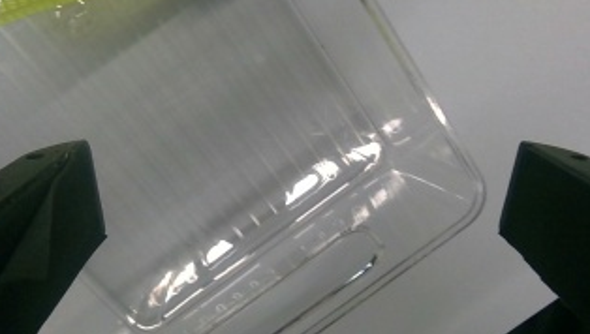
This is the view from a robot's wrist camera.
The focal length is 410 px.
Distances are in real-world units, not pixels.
direct distance the spot at 388,196–the spot at 583,280: 0.129 m
the spot at 250,291 observed depth: 0.203 m
extra depth of the spot at 252,143 over the spot at 583,280: 0.112 m
estimated depth of the spot at 429,87: 0.194 m
the spot at 143,126/the spot at 286,318 closer to camera: the spot at 143,126
the spot at 388,196 depth (from camera): 0.203 m
